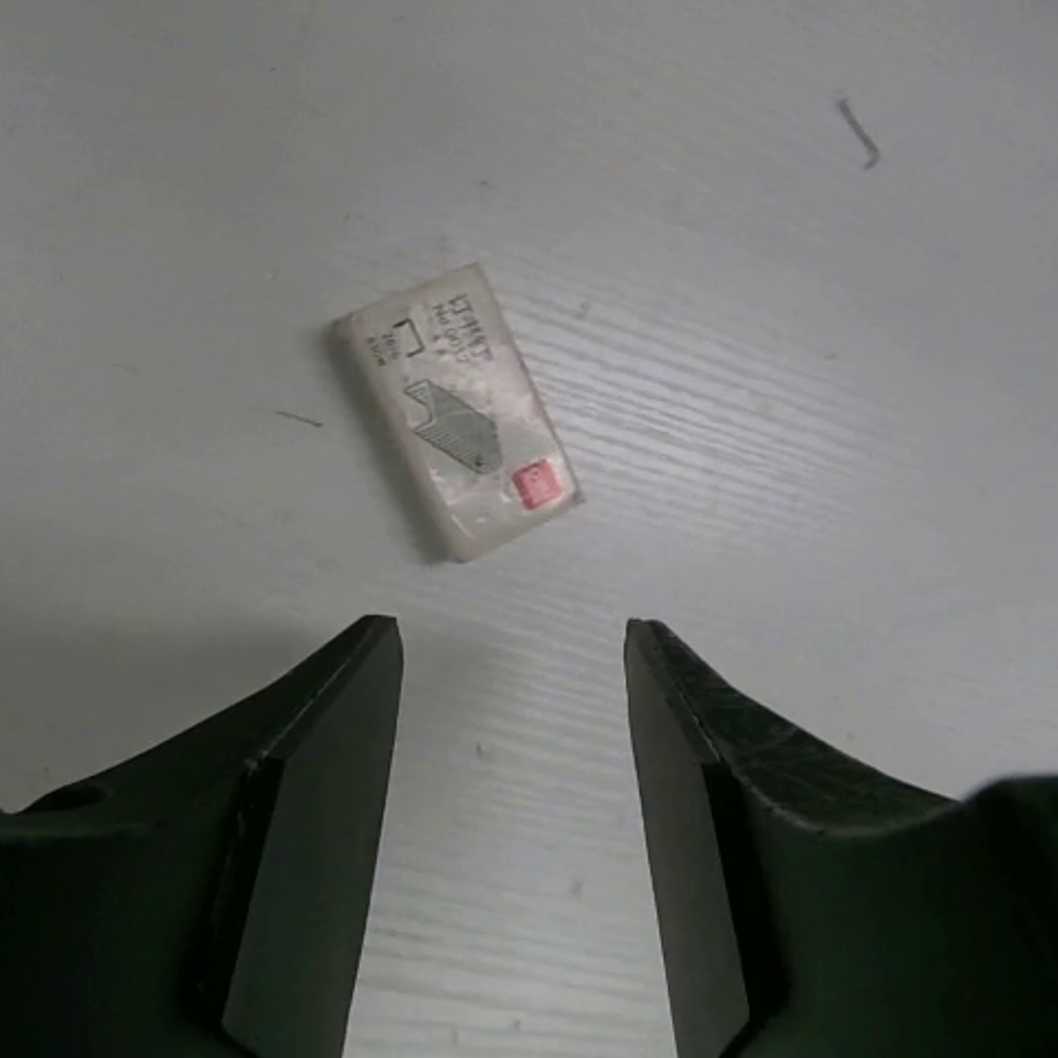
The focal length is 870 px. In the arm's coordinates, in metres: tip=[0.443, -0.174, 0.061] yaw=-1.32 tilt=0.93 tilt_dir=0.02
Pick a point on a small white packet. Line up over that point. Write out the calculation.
Small white packet: pixel (433, 347)
Where the gripper would land: (459, 616)
Offset right in the picture: about -0.009 m
Offset up in the picture: about 0.056 m
Picture right, in the arm's axes = (cos(yaw), sin(yaw)) = (cos(-1.32), sin(-1.32)) = (0.248, -0.969)
Picture up, in the arm's axes = (-sin(yaw), cos(yaw)) = (0.969, 0.248)
Move = offset right * picture right + offset up * picture up = -0.009 * (0.248, -0.969) + 0.056 * (0.969, 0.248) = (0.052, 0.023) m
Target = tip + move = (0.443, -0.174) + (0.052, 0.023) = (0.495, -0.151) m
Length of the move = sqrt(0.052^2 + 0.023^2) = 0.057 m
Lined up already (within 0.02 m)? 0.057 >= 0.02, so no
